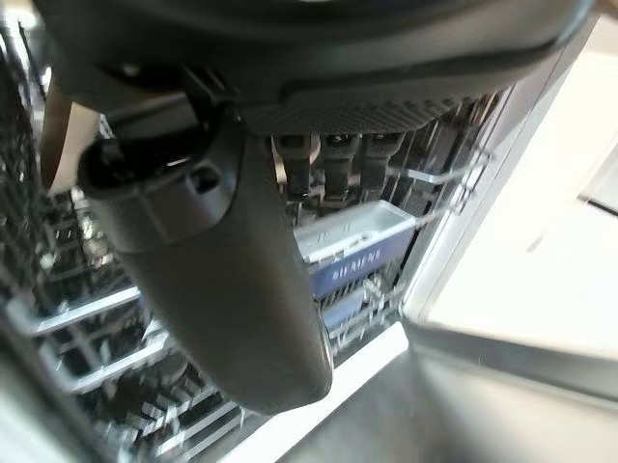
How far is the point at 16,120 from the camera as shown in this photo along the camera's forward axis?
0.100m

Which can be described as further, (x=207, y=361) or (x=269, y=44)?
(x=207, y=361)

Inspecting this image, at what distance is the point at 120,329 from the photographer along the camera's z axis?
0.171 metres

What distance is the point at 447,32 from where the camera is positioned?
0.044 meters

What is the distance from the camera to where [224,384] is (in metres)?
0.089

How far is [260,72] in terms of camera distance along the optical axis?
1.93 inches

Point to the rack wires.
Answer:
[98,317]

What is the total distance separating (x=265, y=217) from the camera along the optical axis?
0.064m

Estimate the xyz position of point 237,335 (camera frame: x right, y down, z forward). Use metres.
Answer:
(-0.018, 0.024, 0.074)

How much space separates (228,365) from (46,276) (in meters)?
0.125

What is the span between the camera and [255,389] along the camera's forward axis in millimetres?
93

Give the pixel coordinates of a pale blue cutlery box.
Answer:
(351,255)

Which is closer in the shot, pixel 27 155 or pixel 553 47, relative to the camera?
pixel 553 47

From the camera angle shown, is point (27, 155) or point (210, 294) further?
point (27, 155)

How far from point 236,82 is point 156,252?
34 mm

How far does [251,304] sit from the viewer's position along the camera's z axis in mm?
68

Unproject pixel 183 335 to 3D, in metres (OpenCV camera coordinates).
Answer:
(-0.030, 0.023, 0.072)

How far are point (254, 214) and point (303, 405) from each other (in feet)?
0.276
